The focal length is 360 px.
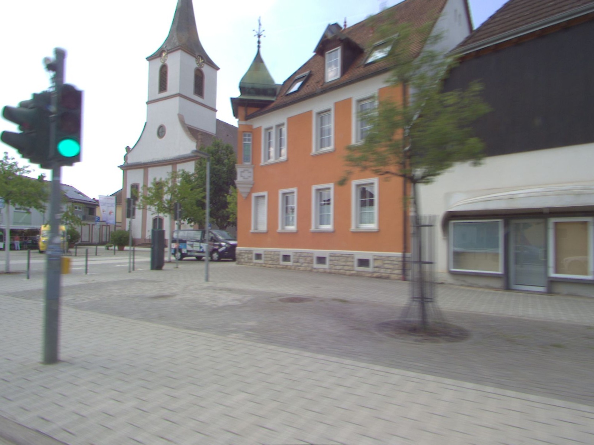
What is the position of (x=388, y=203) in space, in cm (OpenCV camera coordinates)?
(346, -70, 1369)

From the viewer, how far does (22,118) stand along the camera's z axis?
399cm

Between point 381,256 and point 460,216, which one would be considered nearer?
point 460,216

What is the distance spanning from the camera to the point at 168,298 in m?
8.71

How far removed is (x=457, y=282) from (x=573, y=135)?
16.8 feet

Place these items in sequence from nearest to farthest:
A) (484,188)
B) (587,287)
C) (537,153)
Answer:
(587,287)
(537,153)
(484,188)

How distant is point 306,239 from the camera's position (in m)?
16.6

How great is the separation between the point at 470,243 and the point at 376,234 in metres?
3.56

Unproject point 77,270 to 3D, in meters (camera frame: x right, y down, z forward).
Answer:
(-9.95, 2.08, 16.75)

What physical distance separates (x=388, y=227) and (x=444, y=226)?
216cm

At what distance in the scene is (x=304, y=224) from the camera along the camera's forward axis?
16683 mm

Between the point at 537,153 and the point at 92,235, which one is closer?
the point at 537,153

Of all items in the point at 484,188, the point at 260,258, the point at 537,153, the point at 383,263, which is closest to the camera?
the point at 537,153

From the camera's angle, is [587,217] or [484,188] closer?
[587,217]

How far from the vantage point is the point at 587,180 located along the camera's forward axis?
952 cm

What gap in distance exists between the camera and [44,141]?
4308 millimetres

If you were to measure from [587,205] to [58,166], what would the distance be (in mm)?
10872

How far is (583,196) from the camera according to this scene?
8876 millimetres

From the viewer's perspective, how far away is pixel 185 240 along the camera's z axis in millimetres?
23870

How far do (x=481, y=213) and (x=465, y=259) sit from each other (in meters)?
1.55

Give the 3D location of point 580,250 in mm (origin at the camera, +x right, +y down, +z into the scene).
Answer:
(7590, 719, 9537)

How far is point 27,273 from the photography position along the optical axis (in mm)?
14777

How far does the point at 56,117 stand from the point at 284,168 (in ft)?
45.4
